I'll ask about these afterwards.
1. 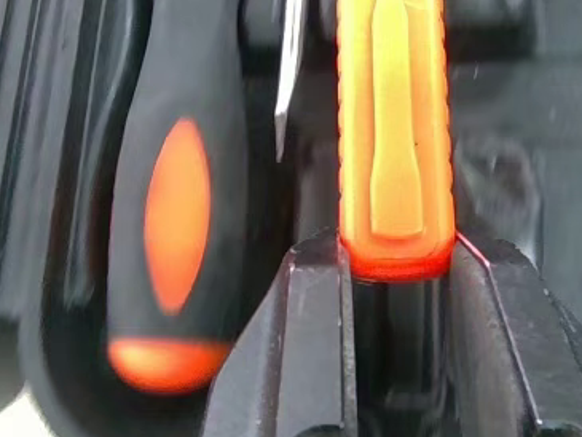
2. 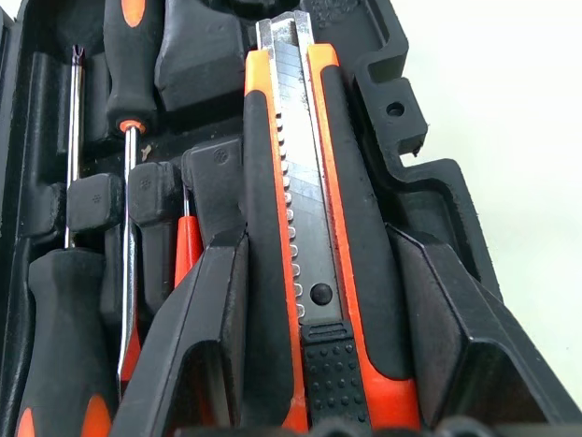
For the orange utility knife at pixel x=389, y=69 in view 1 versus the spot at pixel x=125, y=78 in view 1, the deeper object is the spot at pixel x=125, y=78 in view 1.
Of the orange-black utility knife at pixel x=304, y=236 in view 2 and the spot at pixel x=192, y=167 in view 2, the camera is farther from the spot at pixel x=192, y=167 in view 2.
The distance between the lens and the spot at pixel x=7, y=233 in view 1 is five inches.
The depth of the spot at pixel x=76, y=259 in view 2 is five inches.
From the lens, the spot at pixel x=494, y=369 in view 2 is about two inches away.
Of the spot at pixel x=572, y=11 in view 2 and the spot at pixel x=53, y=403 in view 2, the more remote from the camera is the spot at pixel x=572, y=11 in view 2.
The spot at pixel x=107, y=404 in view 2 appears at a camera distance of four inches.
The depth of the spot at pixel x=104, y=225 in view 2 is five inches.
